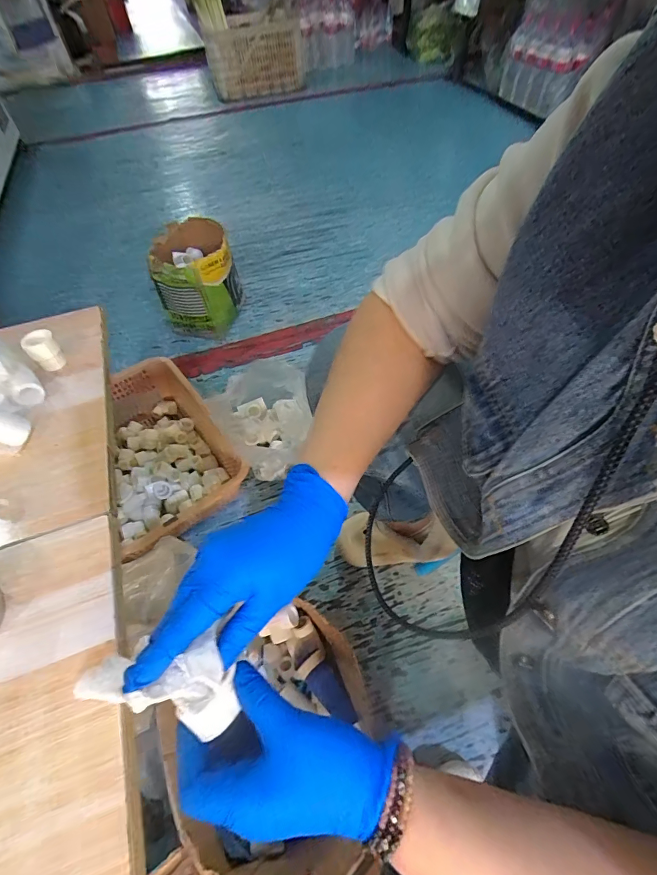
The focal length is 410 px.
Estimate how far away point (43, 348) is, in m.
0.466
